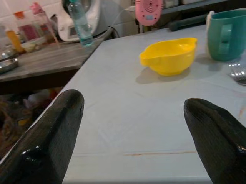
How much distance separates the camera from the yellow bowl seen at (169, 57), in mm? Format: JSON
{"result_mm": 290}
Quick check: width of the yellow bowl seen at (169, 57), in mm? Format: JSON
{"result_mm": 107}
